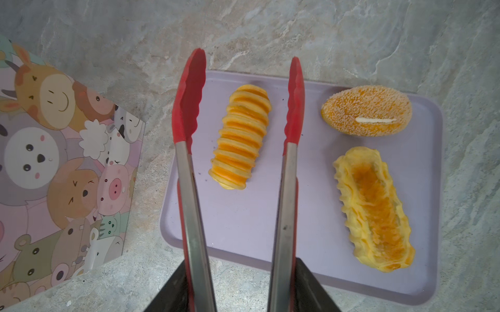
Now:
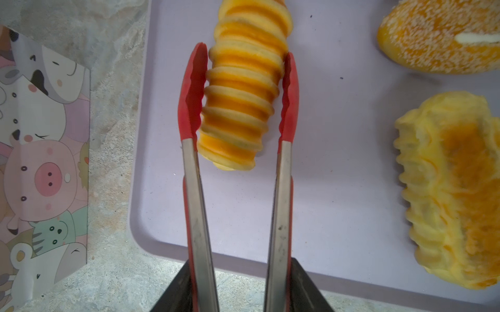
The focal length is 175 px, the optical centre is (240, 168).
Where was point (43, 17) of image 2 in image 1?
[121, 91]
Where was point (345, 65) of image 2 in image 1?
[304, 127]
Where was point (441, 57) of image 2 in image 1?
[351, 128]
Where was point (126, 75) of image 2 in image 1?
[167, 127]
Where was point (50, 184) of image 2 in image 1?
[115, 192]
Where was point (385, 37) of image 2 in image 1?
[323, 114]
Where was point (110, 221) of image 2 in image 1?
[144, 223]
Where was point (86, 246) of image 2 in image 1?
[124, 241]
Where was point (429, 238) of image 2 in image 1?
[355, 235]
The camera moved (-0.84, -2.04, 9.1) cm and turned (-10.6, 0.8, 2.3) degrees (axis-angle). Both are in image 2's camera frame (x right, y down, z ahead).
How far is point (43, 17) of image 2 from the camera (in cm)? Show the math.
Match in image 1: (121, 91)
Lens distortion: small, but non-square pixels can throw off triangulation
Estimated depth ≈ 19.5 cm
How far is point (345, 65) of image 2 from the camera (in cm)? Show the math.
Match in image 1: (304, 127)
Lens distortion: small, but non-square pixels can throw off triangulation
Estimated depth ≈ 16.7 cm
